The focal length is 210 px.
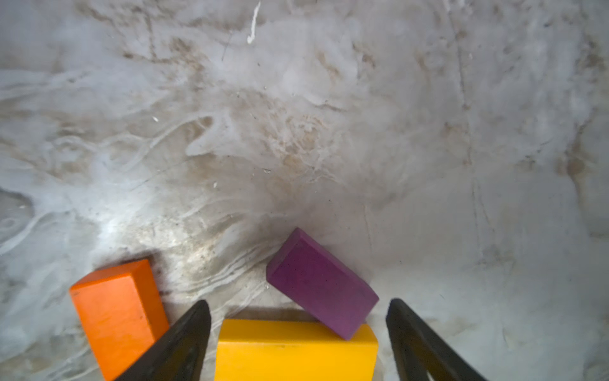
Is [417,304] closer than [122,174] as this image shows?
No

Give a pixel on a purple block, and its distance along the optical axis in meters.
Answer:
(321,283), 0.112 meters

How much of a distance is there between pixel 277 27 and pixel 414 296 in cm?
16.7

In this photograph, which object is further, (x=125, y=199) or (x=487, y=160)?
(x=487, y=160)

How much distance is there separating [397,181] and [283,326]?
4.06 inches

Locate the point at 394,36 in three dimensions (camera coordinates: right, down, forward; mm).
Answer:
(50, -75, 113)

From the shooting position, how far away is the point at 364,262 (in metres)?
0.130

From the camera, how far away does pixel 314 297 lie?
113 millimetres

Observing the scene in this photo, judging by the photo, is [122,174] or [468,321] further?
[468,321]

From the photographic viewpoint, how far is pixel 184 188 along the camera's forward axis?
0.363 ft

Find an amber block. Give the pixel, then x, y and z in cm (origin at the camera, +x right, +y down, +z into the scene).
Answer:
(297, 350), at (-0.1, 8.2, 11.7)

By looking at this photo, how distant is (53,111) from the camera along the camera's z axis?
98 millimetres

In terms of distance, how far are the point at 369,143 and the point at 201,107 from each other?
0.296 feet

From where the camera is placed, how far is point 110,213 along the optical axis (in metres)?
0.108

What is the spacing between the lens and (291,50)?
0.107m

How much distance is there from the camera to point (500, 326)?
0.501ft

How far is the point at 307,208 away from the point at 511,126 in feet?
0.436

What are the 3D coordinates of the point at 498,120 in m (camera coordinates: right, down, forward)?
(0.119, -0.038, 0.128)

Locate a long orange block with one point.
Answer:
(118,313)

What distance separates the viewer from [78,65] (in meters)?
0.097
